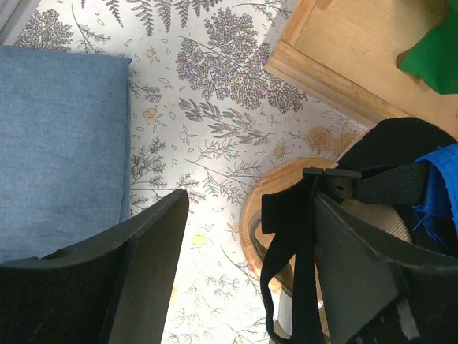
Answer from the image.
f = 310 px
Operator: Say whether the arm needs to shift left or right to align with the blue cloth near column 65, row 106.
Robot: Left.
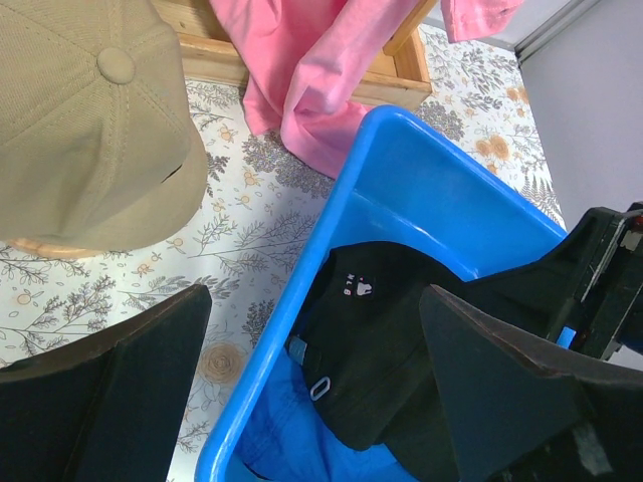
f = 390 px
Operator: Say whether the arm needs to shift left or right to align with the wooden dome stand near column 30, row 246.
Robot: Left.
